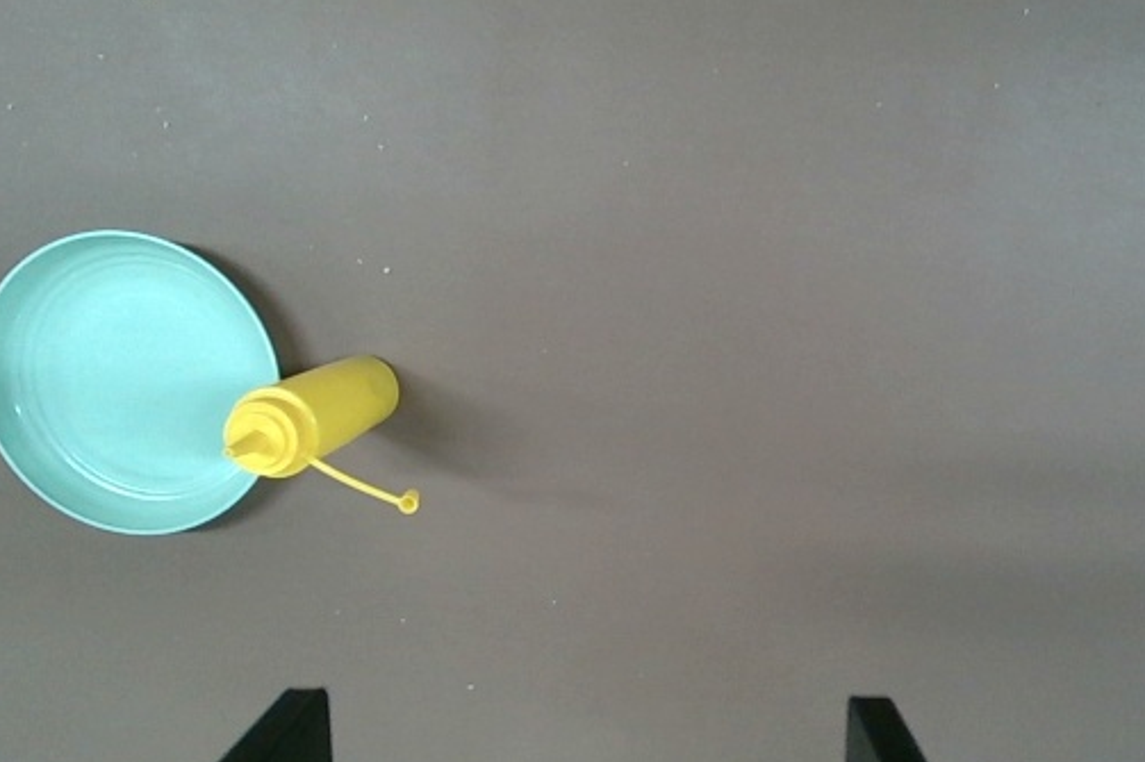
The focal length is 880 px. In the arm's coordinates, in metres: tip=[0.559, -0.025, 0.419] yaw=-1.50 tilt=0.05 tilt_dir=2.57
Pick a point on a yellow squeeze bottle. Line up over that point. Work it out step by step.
Yellow squeeze bottle: pixel (281, 431)
Going straight down, the gripper lands at: (650, 388)
Error right in the picture: about -0.180 m
Error up in the picture: about 0.002 m
Picture right, in the arm's axes = (cos(yaw), sin(yaw)) = (cos(-1.50), sin(-1.50)) = (0.071, -0.997)
Picture up, in the arm's axes = (-sin(yaw), cos(yaw)) = (0.997, 0.071)
Move = error right * picture right + error up * picture up = -0.180 * (0.071, -0.997) + 0.002 * (0.997, 0.071) = (-0.011, 0.180) m
Goal = tip + move = (0.559, -0.025) + (-0.011, 0.180) = (0.548, 0.155) m
Distance to move = sqrt((-0.011)^2 + 0.180^2) = 0.180 m
Lined up to begin with (within 0.02 m)? 0.180 >= 0.02, so no
